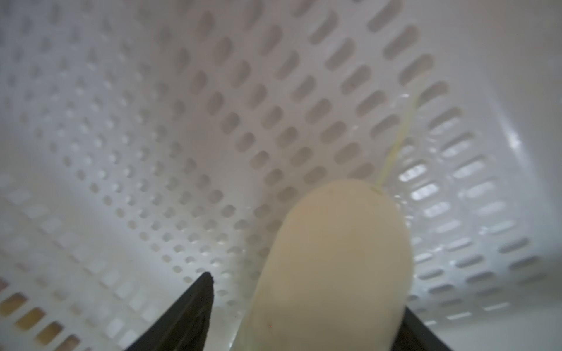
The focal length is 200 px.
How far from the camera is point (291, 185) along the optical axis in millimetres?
90

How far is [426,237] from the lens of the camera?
8.5cm

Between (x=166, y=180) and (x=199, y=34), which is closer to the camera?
(x=199, y=34)

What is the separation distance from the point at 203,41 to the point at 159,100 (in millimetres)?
33

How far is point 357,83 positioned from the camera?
70 millimetres

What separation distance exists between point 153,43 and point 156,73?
0.010 metres

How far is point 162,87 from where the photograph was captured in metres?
0.086

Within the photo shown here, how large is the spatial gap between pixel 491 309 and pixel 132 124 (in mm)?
186

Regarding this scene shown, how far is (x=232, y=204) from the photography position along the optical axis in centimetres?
10.1

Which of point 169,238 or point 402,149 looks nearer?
point 402,149

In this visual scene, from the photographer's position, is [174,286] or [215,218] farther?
[174,286]

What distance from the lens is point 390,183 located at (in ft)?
0.264

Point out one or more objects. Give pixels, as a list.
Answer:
- cabbage (331, 267)

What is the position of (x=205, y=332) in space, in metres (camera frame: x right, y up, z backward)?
(-0.037, -0.067, -0.087)

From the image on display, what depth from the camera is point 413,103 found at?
0.069 metres

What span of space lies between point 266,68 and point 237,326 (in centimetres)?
15.7

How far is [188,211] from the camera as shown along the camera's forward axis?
10.9 centimetres

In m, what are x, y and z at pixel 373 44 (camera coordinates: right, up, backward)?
(0.028, 0.039, -0.065)
